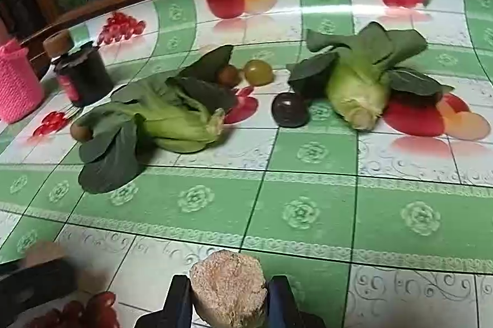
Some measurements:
Prompt: Reading the photo row by row from the bottom, which of the tan rounded chunk or the green fruit at pixel x=258, y=71 would you reach first?
Response: The tan rounded chunk.

Prompt: Applying a synthetic depth-of-field filter focused right near the lens, which would lose more detail, the tan rounded chunk or the plum?
Response: The plum.

